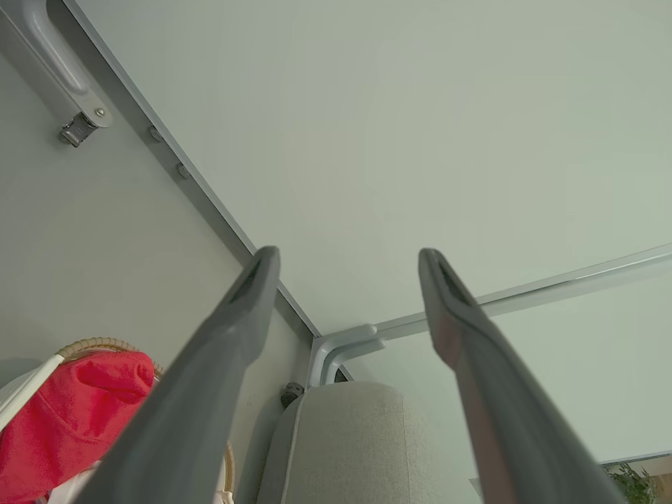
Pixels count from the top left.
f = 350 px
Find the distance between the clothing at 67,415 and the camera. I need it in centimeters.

Looks like 33.0 cm.

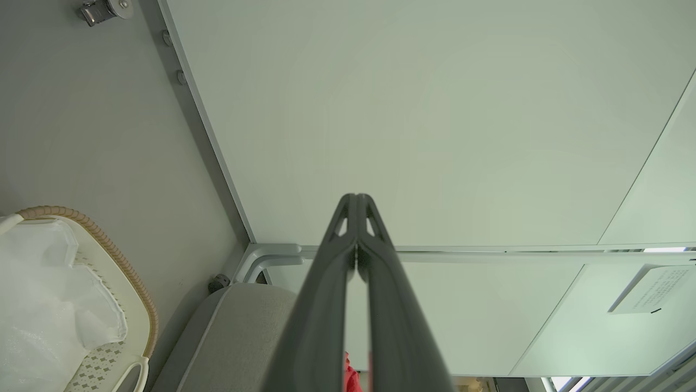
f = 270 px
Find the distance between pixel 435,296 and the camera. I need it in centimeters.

Looks like 92.9 cm.

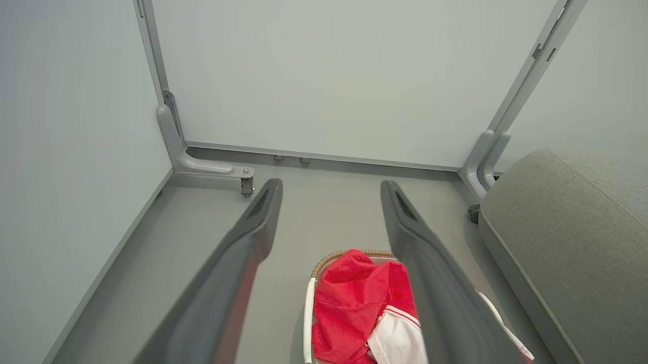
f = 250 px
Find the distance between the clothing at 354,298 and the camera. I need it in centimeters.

Looks like 39.9 cm.

